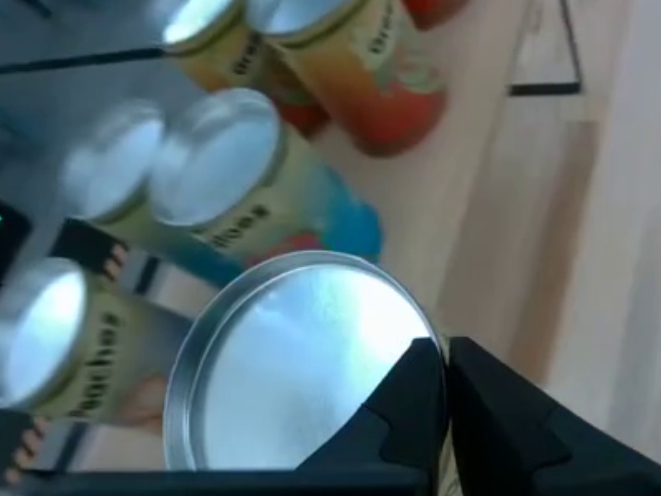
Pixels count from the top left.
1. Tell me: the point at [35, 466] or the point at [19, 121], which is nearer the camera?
The point at [35, 466].
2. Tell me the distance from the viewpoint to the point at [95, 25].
~3.10 meters.
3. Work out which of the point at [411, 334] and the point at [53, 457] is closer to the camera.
The point at [411, 334].
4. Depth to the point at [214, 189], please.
~0.22 meters.
